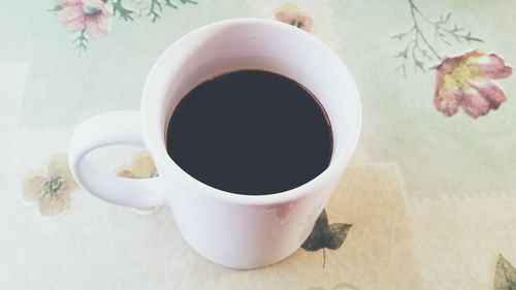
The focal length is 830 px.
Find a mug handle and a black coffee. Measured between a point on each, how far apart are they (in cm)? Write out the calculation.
Mug handle: pixel (104, 181), depth: about 35.0 cm
Black coffee: pixel (250, 134), depth: about 35.6 cm
Offset across the image: about 6.4 cm
Depth offset = 35.6 - 35.0 = 0.6 cm
Straight-line distance = sqrt(offset across the image^2 + depth offset^2) = sqrt(6.4^2 + 0.6^2) = 6.4 cm
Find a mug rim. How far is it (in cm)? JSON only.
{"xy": [227, 195], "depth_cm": 30.4}
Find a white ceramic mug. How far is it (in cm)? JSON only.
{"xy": [199, 200], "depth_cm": 31.2}
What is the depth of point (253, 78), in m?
0.369
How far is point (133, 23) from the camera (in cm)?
45.4
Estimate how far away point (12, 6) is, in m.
0.455
